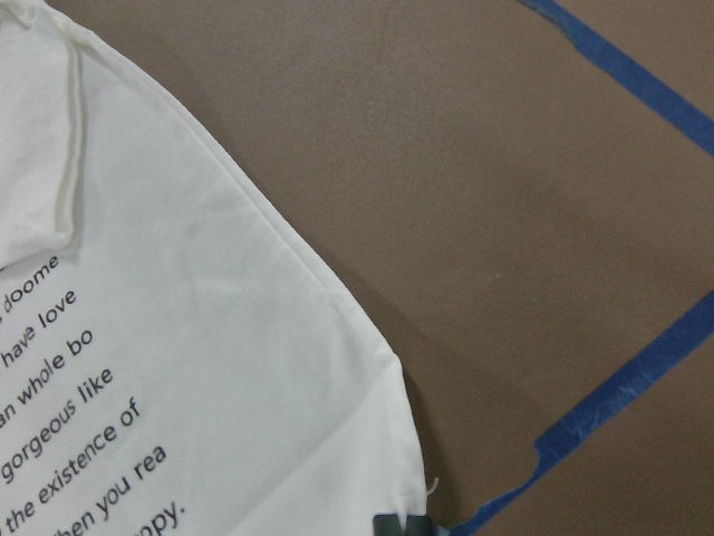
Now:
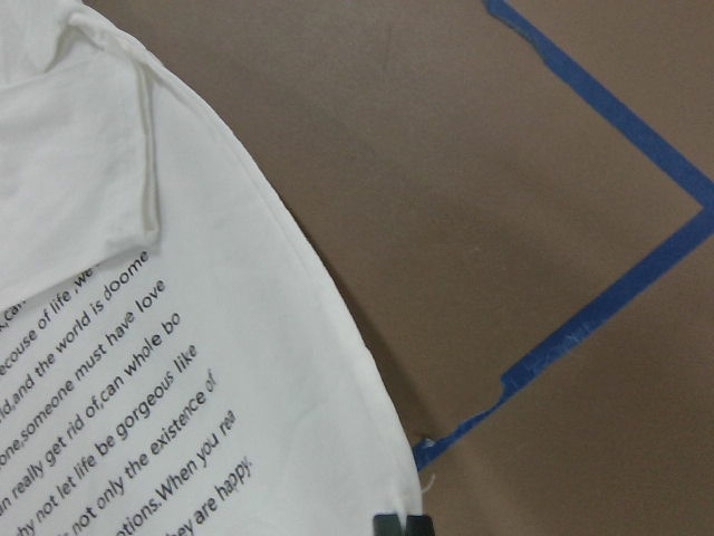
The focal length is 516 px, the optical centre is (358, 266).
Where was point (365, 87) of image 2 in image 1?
[356, 82]
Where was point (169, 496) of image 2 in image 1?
out of view
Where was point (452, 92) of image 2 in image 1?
[462, 85]
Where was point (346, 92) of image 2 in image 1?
[333, 88]
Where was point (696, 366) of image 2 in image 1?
out of view
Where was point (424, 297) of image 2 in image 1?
[432, 338]
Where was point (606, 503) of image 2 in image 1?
out of view
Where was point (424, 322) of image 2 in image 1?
[433, 369]
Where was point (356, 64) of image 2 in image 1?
[345, 56]
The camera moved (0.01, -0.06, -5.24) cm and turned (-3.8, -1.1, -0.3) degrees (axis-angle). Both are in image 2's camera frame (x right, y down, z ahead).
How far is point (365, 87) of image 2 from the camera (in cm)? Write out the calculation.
Match in image 1: (356, 82)
Lens distortion: small
Without the rotation = (356, 82) rotated by (3.8, 1.1, 0.3) degrees = (367, 42)
Disparity in y = 42 - 87 = -45 px
Pixels from centre = 42 - 266 = -224 px
Depth = (focal length * move down - pixels from centre * move ahead) / disparity = (516 * (-0.06) - (-224) * (-5.24)) / (-45) = (-30.96 - 1173.76) / (-45) = -1204.72 / (-45) = 26.8 cm
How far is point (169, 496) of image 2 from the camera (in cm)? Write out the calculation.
Match in image 1: out of view, so can't triangulate
Depth by eye: about 24.8 cm
